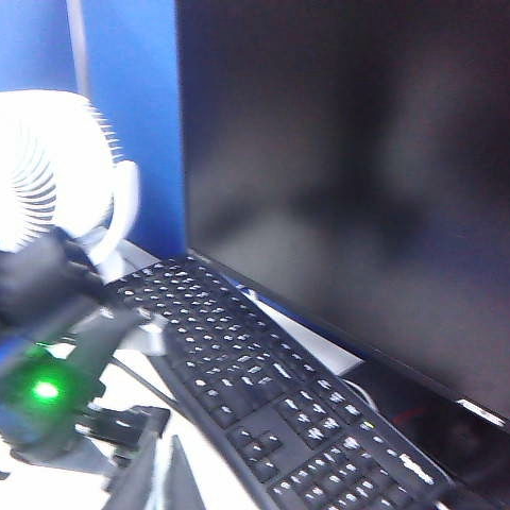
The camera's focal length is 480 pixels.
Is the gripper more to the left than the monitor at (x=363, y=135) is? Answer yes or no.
Yes
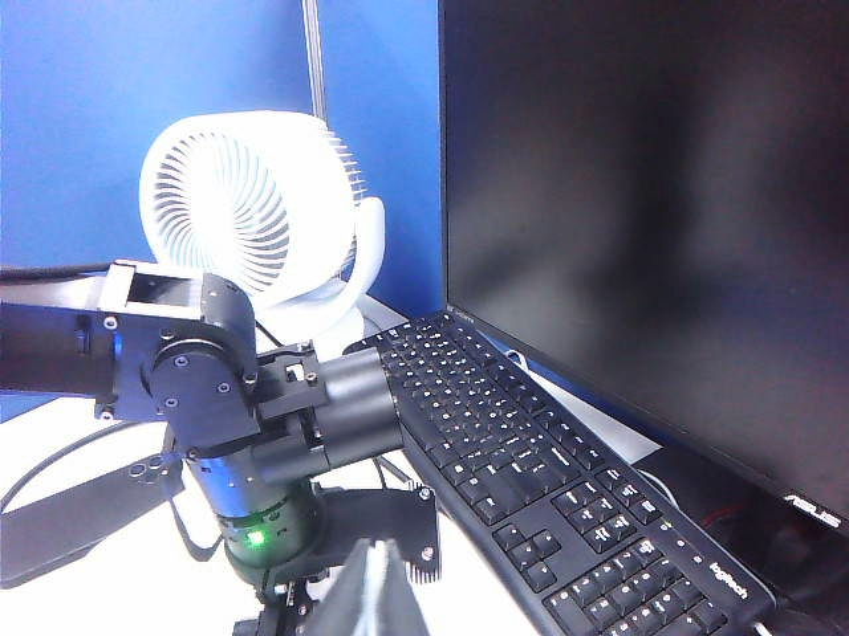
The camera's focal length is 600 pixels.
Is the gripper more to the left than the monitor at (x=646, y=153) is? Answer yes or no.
Yes
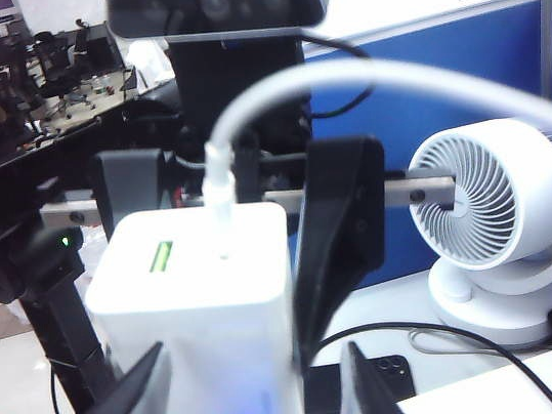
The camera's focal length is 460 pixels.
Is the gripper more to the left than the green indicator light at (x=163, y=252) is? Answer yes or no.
No
